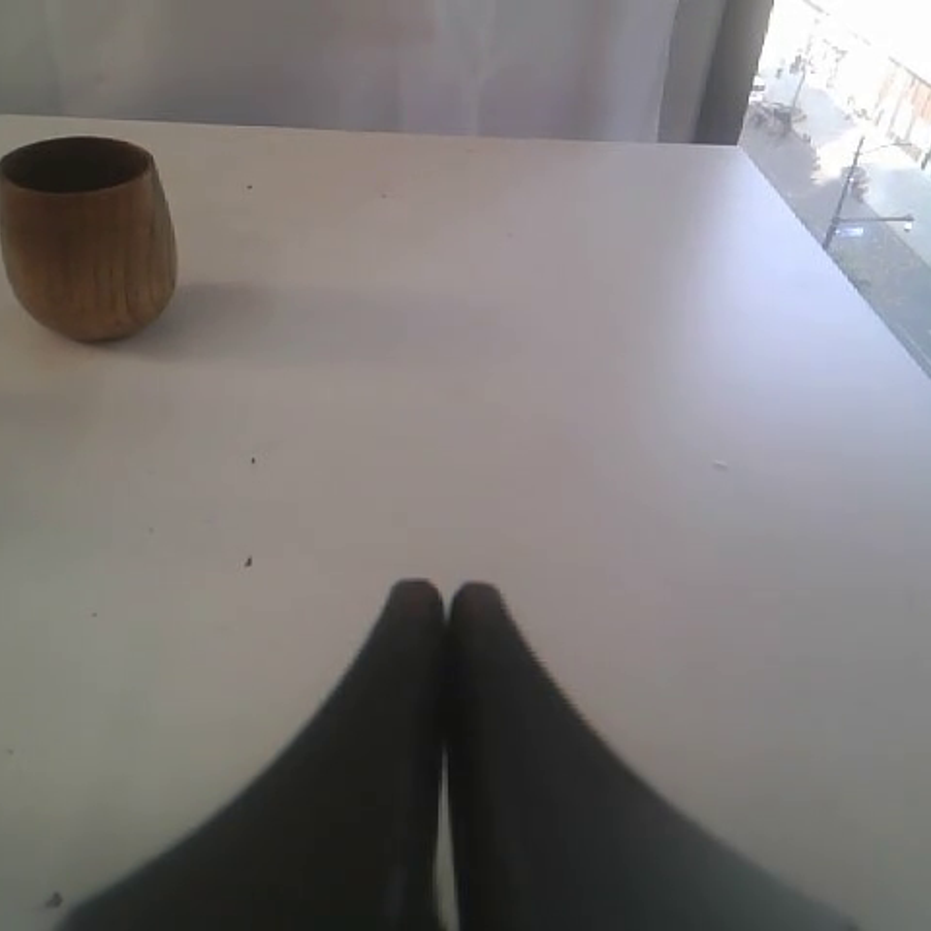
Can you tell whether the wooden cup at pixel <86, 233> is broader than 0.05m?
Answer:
yes
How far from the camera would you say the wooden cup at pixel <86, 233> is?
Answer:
0.415m or so.
